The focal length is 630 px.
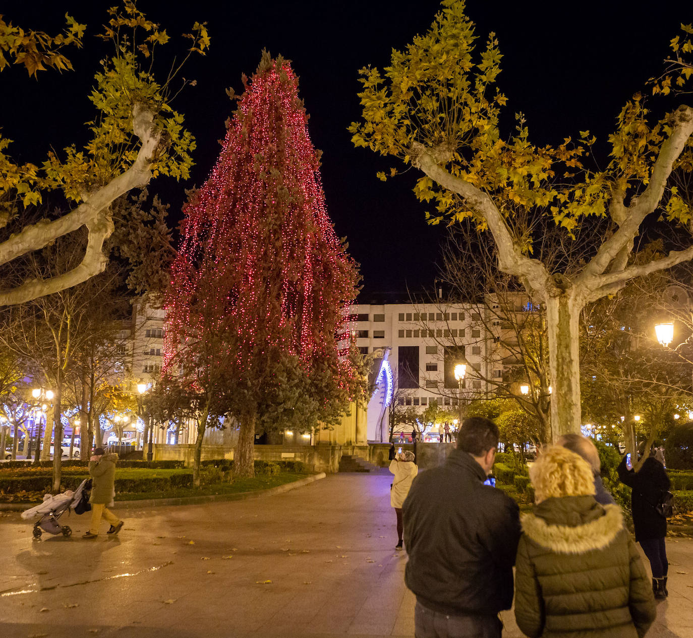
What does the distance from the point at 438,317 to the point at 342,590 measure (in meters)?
66.1

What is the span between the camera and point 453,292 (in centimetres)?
2056

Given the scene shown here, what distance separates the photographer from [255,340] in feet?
81.3

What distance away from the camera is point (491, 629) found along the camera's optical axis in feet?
9.73

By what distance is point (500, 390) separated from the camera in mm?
17938

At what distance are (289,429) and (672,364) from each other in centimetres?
1506

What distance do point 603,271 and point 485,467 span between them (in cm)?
717

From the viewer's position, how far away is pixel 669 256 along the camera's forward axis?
32.2ft

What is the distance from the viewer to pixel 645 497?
7.24m

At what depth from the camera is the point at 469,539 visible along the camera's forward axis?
2.96m

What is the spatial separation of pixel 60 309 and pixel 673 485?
20861 millimetres

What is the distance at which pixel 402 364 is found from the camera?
79.9m

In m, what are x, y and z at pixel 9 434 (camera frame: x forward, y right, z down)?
(68.75, -37.05, 12.72)

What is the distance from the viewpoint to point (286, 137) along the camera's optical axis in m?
27.2

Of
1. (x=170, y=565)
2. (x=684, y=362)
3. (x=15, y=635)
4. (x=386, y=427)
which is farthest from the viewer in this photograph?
(x=386, y=427)

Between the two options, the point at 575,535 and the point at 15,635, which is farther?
the point at 15,635

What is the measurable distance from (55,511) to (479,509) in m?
10.1

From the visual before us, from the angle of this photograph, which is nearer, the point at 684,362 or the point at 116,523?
the point at 116,523

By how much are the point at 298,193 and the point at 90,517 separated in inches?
624

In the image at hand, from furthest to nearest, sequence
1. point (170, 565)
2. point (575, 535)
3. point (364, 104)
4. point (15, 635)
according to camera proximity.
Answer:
point (364, 104) > point (170, 565) > point (15, 635) > point (575, 535)

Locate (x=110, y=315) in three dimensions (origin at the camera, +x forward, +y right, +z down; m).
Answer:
(31.81, -11.99, -0.17)

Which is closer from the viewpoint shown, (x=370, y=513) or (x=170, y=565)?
(x=170, y=565)

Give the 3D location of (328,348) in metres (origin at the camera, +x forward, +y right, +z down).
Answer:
(26.73, -0.79, 1.28)
